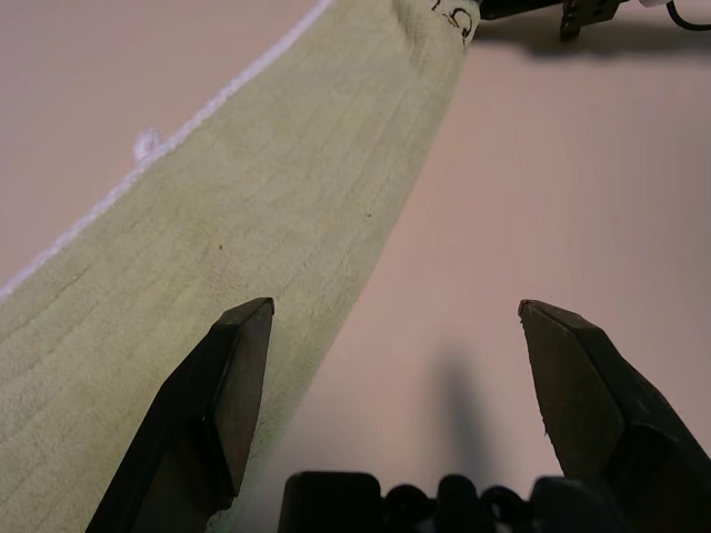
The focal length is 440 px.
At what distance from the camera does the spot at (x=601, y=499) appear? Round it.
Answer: 6 centimeters from the camera.
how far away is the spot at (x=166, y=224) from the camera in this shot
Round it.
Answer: Approximately 19 centimeters.
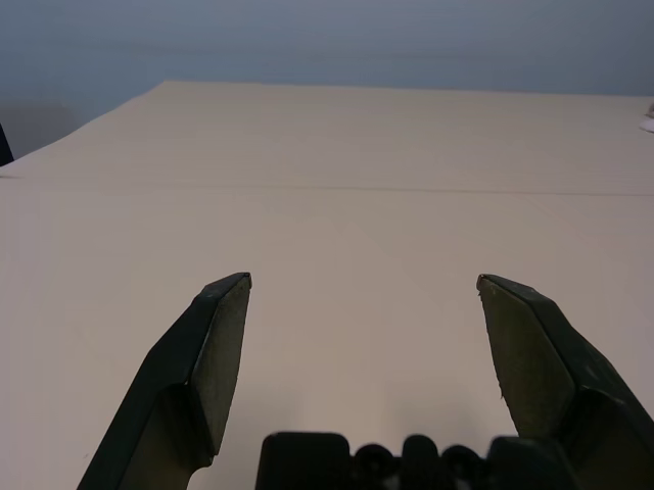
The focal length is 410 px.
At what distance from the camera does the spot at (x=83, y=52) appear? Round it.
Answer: 98 centimeters from the camera.
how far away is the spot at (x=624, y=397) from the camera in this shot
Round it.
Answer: Approximately 7 centimeters.
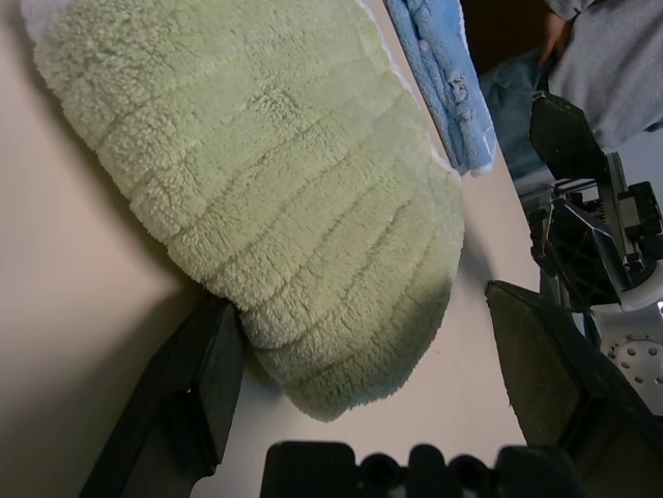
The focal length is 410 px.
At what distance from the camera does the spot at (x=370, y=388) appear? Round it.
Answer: 11 centimeters from the camera.
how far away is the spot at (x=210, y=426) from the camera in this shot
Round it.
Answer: Approximately 8 centimeters.
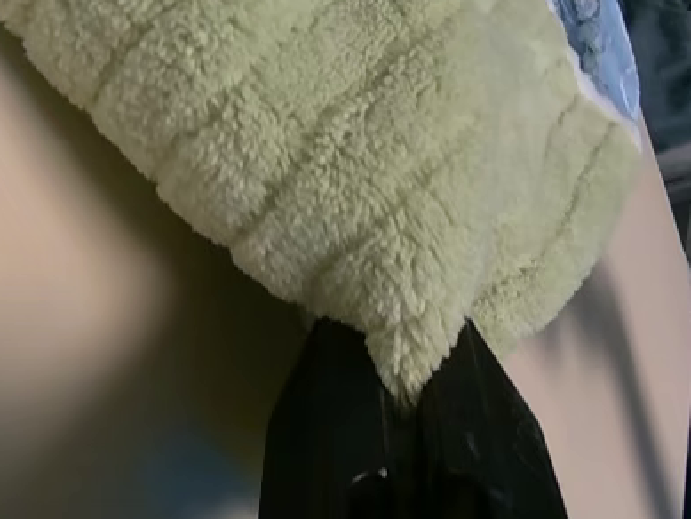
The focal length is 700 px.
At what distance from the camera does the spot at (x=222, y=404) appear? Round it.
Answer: 12 centimeters from the camera.
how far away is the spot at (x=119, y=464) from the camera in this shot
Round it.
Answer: Approximately 10 centimeters.
